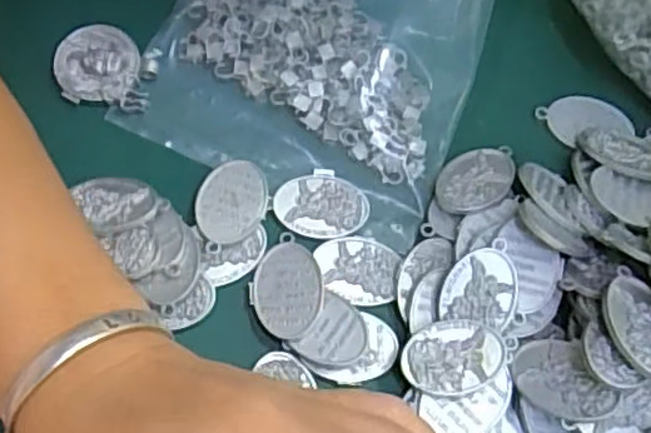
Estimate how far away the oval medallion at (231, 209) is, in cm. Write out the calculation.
Opposite edges: (232, 160), (232, 245)
True size ~ 3.7 cm
Size in pixels = 245 - 160 = 85 px
Focal length ~ 750 px
Distance from the camera = focal length * true size / size in pixels = 750 * 3.7 / 85 = 32.6 cm
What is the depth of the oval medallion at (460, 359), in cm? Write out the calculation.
Opposite edges: (399, 359), (507, 359)
True size ~ 4.4 cm
Size in pixels = 507 - 399 = 108 px
Distance from the camera = focal length * true size / size in pixels = 750 * 4.4 / 108 = 30.6 cm
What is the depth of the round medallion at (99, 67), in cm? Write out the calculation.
Opposite edges: (52, 67), (142, 67)
True size ~ 4.2 cm
Size in pixels = 142 - 52 = 90 px
Distance from the camera = focal length * true size / size in pixels = 750 * 4.2 / 90 = 35.0 cm
